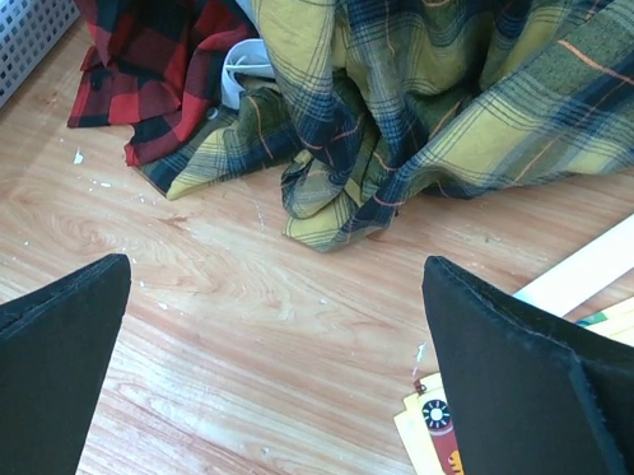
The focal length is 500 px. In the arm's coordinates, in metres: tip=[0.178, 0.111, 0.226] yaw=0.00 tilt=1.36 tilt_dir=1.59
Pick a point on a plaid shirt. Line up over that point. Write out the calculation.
Plaid shirt: at (164, 23)
Spot straight below the gripper: (305, 384)
Gap right in the picture ≈ -0.114 m
Gap up in the picture ≈ 0.278 m
Picture right, in the arm's axes = (cos(yaw), sin(yaw)) = (cos(0.00), sin(0.00)) = (1.000, 0.000)
Picture up, in the arm's axes = (-sin(yaw), cos(yaw)) = (0.000, 1.000)
Move = gap right × picture right + gap up × picture up = -0.114 × (1.000, 0.000) + 0.278 × (0.000, 1.000) = (-0.114, 0.278) m
Target = tip + move = (0.178, 0.111) + (-0.114, 0.278) = (0.064, 0.389) m
Length of the move = √((-0.114)² + 0.278²) = 0.300 m
Lined up before the move (within 0.02 m)? 0.300 ≥ 0.02, so no
